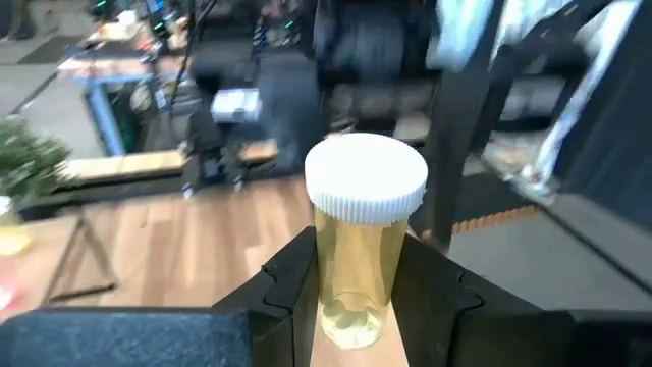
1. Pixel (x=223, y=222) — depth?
25.3 inches
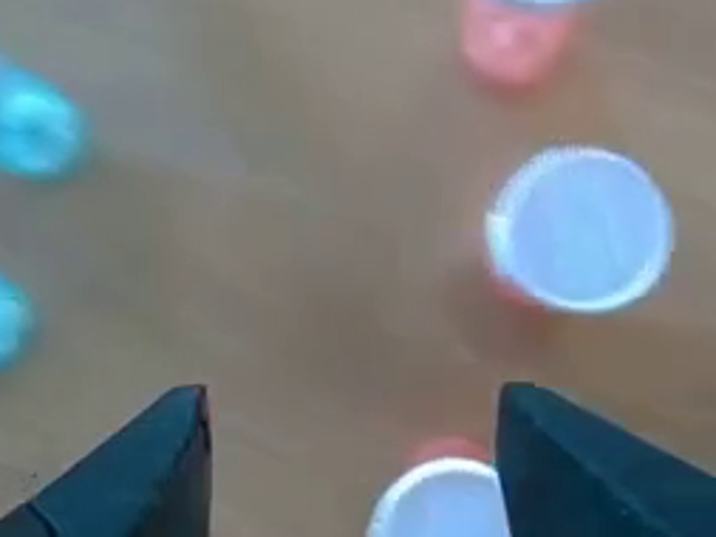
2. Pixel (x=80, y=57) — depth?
8.8 inches
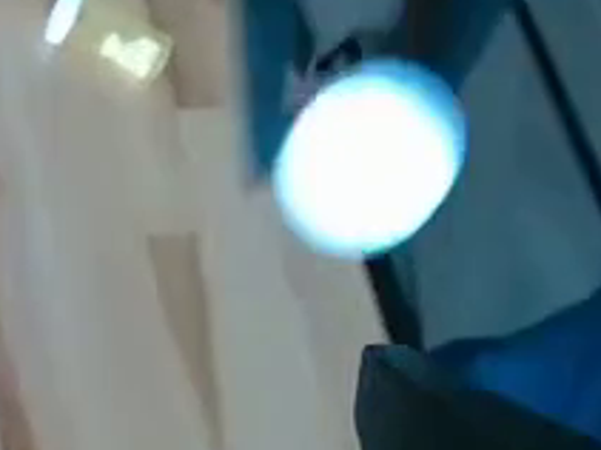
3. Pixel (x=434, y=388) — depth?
3.8 inches
